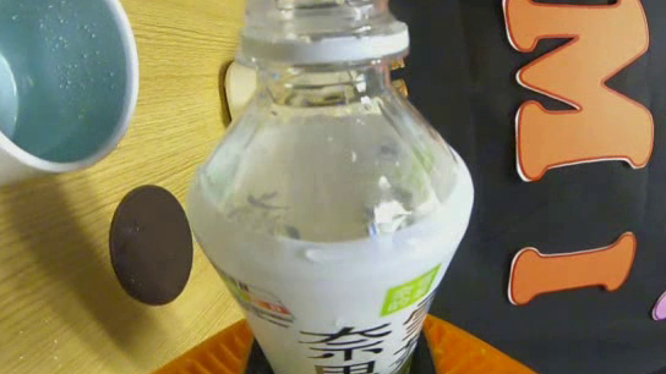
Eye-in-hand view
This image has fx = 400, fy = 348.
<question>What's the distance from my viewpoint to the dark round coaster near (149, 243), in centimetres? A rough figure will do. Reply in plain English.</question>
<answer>From the viewpoint of this photo, the dark round coaster near (149, 243) is 30 cm away.</answer>
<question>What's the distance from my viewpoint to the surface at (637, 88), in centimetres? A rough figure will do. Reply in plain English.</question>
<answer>From the viewpoint of this photo, the surface at (637, 88) is 55 cm away.</answer>
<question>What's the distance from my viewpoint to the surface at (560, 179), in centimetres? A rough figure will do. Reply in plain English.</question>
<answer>From the viewpoint of this photo, the surface at (560, 179) is 62 cm away.</answer>
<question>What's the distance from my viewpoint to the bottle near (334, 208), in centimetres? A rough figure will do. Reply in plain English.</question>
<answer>From the viewpoint of this photo, the bottle near (334, 208) is 7 cm away.</answer>
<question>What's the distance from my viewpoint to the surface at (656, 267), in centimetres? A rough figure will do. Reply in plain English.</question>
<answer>From the viewpoint of this photo, the surface at (656, 267) is 64 cm away.</answer>
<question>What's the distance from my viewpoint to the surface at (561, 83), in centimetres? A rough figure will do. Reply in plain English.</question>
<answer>From the viewpoint of this photo, the surface at (561, 83) is 58 cm away.</answer>
